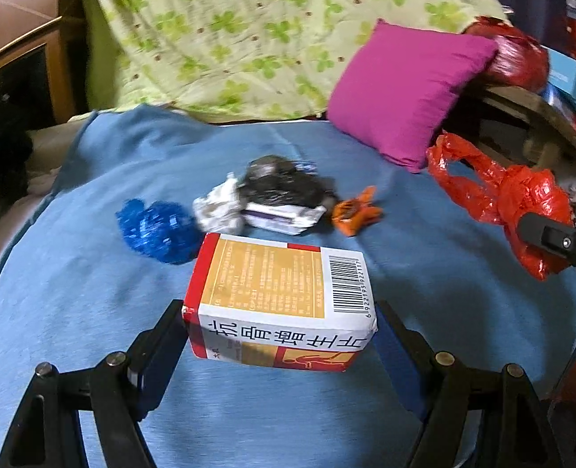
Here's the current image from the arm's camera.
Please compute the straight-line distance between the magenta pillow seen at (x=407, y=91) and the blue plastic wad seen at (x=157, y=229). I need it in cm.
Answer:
51.8
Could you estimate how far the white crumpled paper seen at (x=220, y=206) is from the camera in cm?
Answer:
30.0
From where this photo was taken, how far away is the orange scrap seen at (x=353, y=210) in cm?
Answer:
31.4
